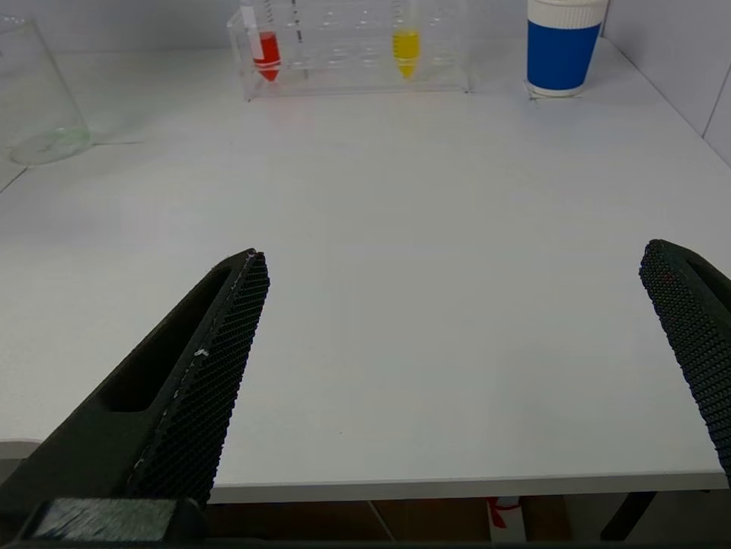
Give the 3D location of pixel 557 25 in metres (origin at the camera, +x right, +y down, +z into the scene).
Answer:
(0.174, -0.225, 0.433)

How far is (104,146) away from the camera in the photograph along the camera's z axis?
47.6 centimetres

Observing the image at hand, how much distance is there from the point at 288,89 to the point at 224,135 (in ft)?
0.350

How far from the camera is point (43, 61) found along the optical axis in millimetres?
427

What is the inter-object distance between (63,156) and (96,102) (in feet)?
0.413

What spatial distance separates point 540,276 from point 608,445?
114 mm

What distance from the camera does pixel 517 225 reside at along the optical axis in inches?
13.23

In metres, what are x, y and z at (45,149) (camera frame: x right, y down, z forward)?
(-0.273, -0.107, 0.455)

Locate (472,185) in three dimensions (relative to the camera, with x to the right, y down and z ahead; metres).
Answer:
(0.083, -0.068, 0.377)

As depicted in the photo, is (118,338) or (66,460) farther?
(118,338)

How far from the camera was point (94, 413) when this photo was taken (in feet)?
0.262

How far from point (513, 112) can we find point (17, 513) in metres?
0.479

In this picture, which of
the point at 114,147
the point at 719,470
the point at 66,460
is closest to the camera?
the point at 66,460

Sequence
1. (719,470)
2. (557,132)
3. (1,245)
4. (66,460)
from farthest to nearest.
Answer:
1. (557,132)
2. (1,245)
3. (719,470)
4. (66,460)

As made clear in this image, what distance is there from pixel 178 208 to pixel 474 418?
27.4 cm

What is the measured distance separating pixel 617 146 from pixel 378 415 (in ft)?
1.052

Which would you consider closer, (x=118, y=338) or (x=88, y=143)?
(x=118, y=338)

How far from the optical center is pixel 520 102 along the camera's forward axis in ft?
1.583

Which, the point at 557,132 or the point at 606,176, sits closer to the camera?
the point at 606,176

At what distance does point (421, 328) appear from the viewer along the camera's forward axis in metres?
0.276

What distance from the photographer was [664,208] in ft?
1.102

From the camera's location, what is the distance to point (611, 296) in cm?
27.8

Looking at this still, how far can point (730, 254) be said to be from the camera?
295 mm
